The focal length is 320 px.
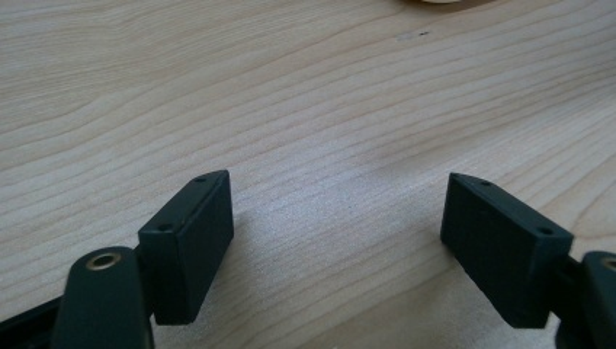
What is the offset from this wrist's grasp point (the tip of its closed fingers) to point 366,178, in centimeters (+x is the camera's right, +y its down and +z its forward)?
(1.2, -0.6, 0.4)

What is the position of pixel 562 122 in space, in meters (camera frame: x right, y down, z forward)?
(0.106, -0.022, 0.131)

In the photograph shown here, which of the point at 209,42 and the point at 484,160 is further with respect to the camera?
the point at 209,42

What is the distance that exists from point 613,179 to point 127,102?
0.194m

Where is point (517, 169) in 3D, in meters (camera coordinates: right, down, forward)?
(0.080, -0.002, 0.120)

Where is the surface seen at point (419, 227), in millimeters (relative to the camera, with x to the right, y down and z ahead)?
(38, 18, 109)

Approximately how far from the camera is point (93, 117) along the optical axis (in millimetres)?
128

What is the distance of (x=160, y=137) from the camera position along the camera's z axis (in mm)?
124

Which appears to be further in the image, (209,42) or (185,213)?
(209,42)

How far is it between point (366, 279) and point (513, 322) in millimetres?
43

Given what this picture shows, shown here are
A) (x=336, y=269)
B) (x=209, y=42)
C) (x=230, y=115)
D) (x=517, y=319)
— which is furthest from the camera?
(x=209, y=42)

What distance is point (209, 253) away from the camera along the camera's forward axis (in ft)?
0.256

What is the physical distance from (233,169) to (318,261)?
4.6 cm

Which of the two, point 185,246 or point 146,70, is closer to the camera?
point 185,246

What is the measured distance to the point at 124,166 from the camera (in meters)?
0.118

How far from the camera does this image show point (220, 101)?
13.3 centimetres

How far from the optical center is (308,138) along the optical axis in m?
0.125

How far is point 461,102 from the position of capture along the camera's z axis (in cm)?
13.5

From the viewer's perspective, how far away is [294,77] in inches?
5.53

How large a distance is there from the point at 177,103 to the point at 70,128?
43 millimetres

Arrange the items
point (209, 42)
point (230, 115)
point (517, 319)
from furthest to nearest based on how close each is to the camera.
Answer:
point (209, 42) > point (230, 115) > point (517, 319)

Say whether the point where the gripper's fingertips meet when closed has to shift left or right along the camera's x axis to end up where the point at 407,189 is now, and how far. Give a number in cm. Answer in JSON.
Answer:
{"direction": "right", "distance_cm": 2.7}

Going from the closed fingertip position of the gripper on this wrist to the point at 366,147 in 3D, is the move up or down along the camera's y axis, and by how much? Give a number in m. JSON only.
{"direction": "up", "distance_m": 0.018}

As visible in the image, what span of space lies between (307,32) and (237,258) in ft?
0.369

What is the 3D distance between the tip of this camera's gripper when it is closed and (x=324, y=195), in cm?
0.4

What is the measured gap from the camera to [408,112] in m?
0.132

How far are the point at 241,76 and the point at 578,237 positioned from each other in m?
0.143
